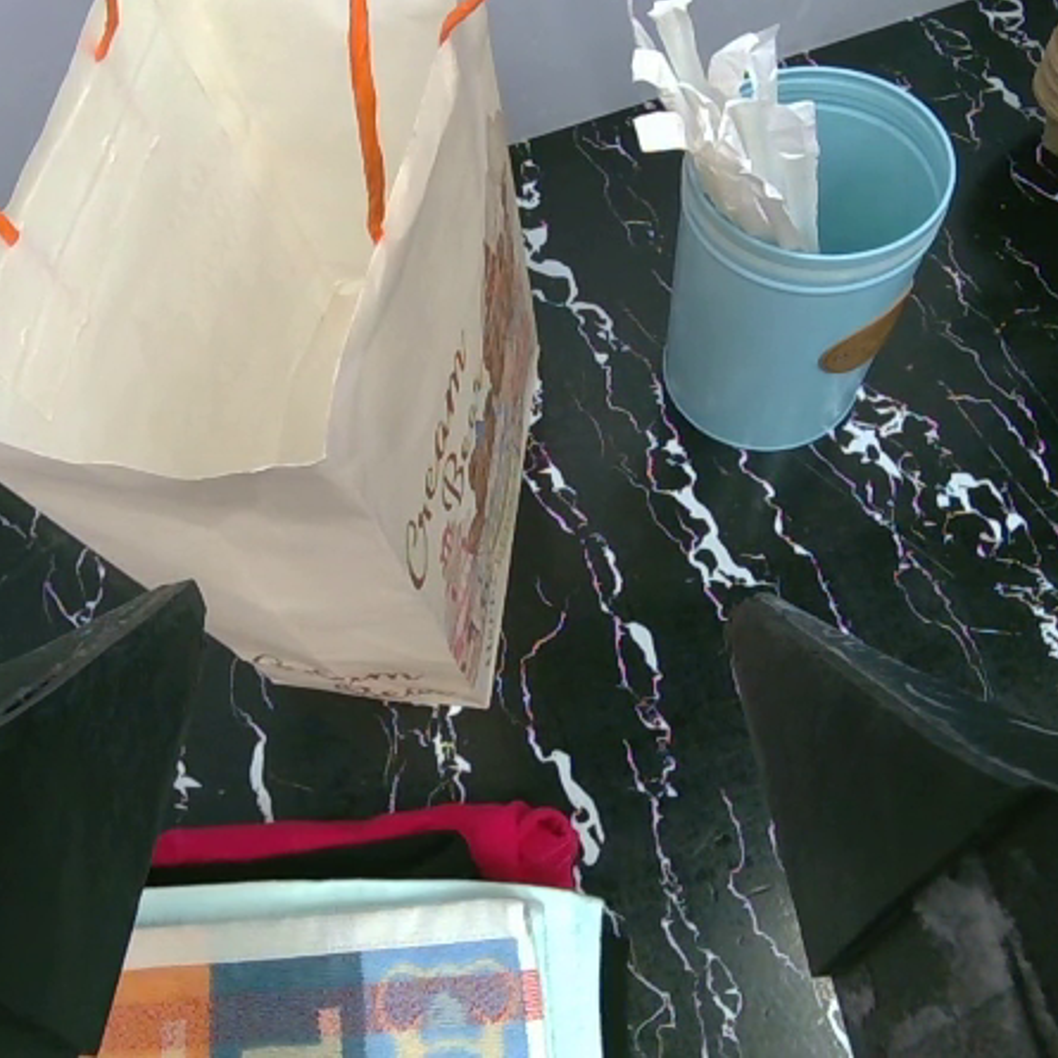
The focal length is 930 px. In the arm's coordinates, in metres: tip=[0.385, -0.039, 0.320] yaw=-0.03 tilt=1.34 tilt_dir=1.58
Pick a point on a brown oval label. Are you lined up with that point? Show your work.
Brown oval label: pixel (864, 343)
Spot straight below the gripper: (552, 836)
Error right in the image: about 0.146 m
Error up in the image: about 0.199 m
Image right, in the arm's axes = (cos(yaw), sin(yaw)) = (cos(-0.03), sin(-0.03)) = (1.000, -0.030)
Image up, in the arm's axes = (-sin(yaw), cos(yaw)) = (0.030, 1.000)
Move = error right * image right + error up * image up = 0.146 * (1.000, -0.030) + 0.199 * (0.030, 1.000) = (0.152, 0.195) m
Goal = tip + move = (0.385, -0.039) + (0.152, 0.195) = (0.537, 0.156) m
Length of the move = sqrt(0.152^2 + 0.195^2) = 0.247 m
Lined up (within 0.02 m)? 0.247 >= 0.02, so no
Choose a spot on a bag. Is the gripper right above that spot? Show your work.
Bag: pixel (262, 391)
Spot straight below the gripper: (552, 836)
Error right in the image: about -0.131 m
Error up in the image: about 0.194 m
Image right, in the arm's axes = (cos(yaw), sin(yaw)) = (cos(-0.03), sin(-0.03)) = (1.000, -0.030)
Image up, in the arm's axes = (-sin(yaw), cos(yaw)) = (0.030, 1.000)
Move = error right * image right + error up * image up = -0.131 * (1.000, -0.030) + 0.194 * (0.030, 1.000) = (-0.125, 0.198) m
Goal = tip + move = (0.385, -0.039) + (-0.125, 0.198) = (0.260, 0.159) m
Length of the move = sqrt((-0.125)^2 + 0.198^2) = 0.234 m
Lined up (within 0.02 m)? 0.234 >= 0.02, so no
